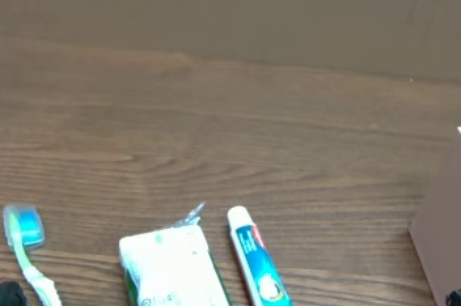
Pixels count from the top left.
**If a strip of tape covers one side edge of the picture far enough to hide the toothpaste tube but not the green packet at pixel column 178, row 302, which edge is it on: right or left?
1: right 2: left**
1

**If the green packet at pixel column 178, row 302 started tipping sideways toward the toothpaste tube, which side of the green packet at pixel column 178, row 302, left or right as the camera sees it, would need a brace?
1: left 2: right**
2

